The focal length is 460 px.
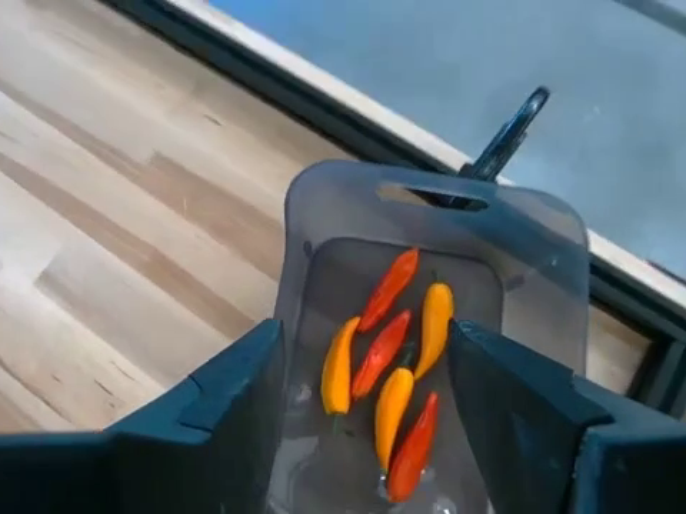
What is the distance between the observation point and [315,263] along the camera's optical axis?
287 millimetres

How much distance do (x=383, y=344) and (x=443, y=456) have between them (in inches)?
2.74

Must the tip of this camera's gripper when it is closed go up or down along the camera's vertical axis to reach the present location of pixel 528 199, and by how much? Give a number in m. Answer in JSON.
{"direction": "up", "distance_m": 0.046}

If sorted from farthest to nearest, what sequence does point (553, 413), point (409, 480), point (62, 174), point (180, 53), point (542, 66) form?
point (542, 66) → point (180, 53) → point (62, 174) → point (409, 480) → point (553, 413)

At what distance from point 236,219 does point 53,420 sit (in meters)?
0.16

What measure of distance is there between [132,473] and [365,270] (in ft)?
0.82

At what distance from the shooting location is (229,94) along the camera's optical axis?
319mm

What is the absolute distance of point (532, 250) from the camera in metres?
0.25

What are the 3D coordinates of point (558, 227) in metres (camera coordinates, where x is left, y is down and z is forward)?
(-0.099, -0.014, 0.216)

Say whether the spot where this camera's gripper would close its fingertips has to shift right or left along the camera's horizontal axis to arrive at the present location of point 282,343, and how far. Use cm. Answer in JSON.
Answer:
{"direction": "left", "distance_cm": 2.1}

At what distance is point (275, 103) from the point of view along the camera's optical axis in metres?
0.32

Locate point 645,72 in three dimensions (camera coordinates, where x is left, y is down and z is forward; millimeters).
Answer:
(-717, -440, 1103)

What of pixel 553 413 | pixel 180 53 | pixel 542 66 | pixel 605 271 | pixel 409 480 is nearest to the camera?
pixel 553 413

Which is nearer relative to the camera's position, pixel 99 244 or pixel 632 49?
pixel 99 244

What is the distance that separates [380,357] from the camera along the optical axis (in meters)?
0.26

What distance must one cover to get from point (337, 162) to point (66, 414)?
20.9cm

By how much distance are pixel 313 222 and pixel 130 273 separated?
118 millimetres

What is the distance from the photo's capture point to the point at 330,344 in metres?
0.27

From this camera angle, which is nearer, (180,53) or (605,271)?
(605,271)

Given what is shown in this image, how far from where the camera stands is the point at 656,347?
27.4 cm

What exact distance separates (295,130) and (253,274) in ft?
0.34

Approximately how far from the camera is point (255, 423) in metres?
0.07

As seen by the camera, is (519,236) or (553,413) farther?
(519,236)

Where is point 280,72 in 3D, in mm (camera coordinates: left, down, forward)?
(42, -124, 309)

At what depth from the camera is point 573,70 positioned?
110.1 cm

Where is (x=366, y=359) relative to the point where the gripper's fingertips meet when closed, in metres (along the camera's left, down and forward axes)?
(-0.005, 0.039, 0.150)

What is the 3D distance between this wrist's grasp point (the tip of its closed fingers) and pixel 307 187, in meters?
0.12
